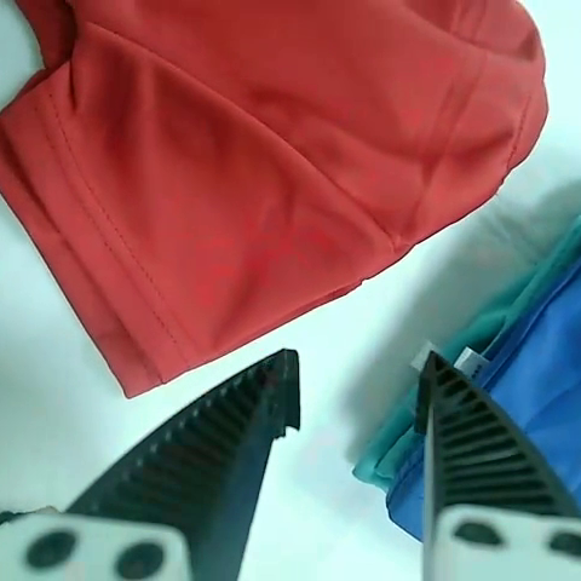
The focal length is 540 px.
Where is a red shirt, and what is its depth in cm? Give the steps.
Location: (211, 164)
Edges: (6, 198), (487, 198)
Size in the image = 487 − 6 = 481 px
True size ≈ 17.7 cm
Distance = focal length × true size / size in the image = 540 × 17.7 / 481 = 19.9 cm
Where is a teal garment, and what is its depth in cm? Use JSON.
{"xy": [385, 453], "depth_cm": 22.3}
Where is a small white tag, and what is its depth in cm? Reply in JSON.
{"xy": [471, 362], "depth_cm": 20.2}
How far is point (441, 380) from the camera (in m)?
0.12
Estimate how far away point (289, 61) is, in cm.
20.1
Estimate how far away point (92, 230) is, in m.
0.19
